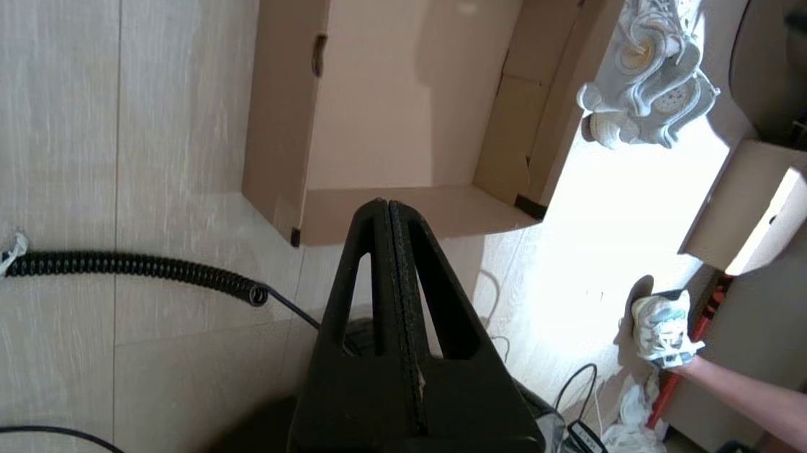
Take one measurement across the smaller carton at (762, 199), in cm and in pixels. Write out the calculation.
Real span ≈ 29.9 cm
Edge pixels: (723, 272), (791, 148)
Span in the image = √((791 - 723)² + (272 - 148)²) = 141 px
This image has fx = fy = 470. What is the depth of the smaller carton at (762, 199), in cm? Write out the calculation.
Depth = focal length × real span / span in the image = 470 × 29.9 / 141 = 99.7 cm
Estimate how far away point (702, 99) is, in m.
0.62
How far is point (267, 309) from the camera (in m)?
0.57
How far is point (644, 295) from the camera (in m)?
1.15
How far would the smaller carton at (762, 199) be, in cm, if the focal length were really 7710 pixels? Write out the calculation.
Depth = focal length × real span / span in the image = 7710 × 29.9 / 141 = 1635.0 cm
